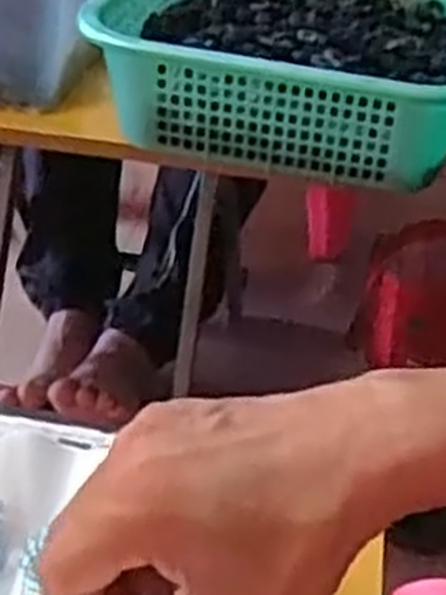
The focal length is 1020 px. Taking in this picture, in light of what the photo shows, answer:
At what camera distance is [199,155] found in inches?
29.04

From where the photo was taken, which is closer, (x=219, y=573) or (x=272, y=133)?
(x=219, y=573)

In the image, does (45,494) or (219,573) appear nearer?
(219,573)

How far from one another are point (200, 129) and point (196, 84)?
0.039 m

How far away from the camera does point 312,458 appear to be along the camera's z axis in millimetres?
349

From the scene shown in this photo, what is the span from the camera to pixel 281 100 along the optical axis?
685 millimetres

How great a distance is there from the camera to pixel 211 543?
33.5 centimetres

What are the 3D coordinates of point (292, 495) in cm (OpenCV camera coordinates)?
(2.3, 6.4, 34.0)

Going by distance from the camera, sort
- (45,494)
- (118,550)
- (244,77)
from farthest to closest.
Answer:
(244,77), (45,494), (118,550)

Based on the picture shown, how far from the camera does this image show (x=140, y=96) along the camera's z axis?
70.9cm

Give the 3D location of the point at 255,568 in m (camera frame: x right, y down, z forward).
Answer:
(0.011, 0.085, 0.337)

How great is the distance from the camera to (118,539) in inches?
13.23

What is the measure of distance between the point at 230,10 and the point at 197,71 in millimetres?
192

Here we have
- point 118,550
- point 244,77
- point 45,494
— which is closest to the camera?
point 118,550

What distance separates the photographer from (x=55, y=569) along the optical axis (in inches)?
13.77

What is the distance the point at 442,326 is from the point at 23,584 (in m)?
0.917

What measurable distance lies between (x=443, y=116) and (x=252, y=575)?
0.402 metres

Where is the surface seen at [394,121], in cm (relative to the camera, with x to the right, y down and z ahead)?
(11.6, -11.9, 67.1)

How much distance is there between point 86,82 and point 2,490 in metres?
0.436

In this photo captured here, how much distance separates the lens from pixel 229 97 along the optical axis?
69.3 centimetres

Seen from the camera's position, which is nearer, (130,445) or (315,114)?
(130,445)

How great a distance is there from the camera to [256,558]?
1.105ft

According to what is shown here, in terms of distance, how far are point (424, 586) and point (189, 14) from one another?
0.535 m
